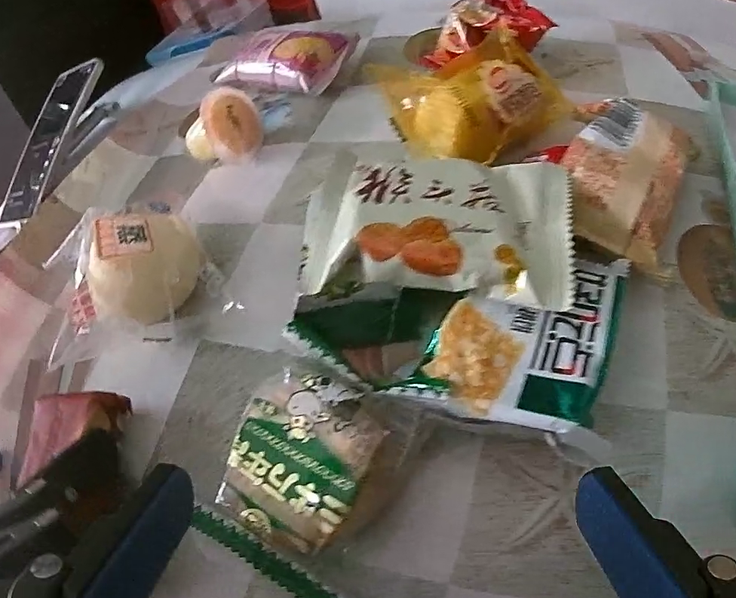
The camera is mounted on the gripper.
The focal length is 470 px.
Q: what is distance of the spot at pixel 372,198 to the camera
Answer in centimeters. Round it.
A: About 15 cm from the camera.
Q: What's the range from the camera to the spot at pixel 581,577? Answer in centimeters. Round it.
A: Maybe 11 cm.
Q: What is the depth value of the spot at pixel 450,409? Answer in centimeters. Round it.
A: 12 cm, roughly.
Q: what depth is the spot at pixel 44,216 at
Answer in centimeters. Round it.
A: 25 cm.
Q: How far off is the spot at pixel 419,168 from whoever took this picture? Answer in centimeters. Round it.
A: That's 16 cm.
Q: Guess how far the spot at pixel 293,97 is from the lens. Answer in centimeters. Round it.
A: The depth is 30 cm.
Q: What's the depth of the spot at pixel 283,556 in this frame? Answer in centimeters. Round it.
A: About 12 cm.
